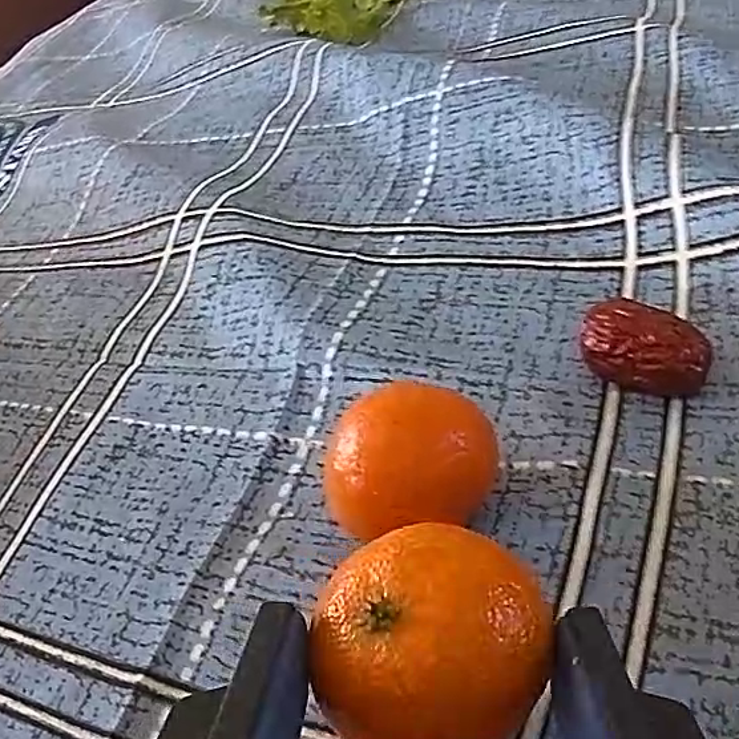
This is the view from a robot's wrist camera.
Suppose a robot drags the red date at <645, 346> a little to the left. Relative to the image, is that away from the centre or toward the centre? toward the centre
If a marble started at the red date at <645, 346> and rolled straight toward the right edge of the photo, would it cross the photo's centre line? no
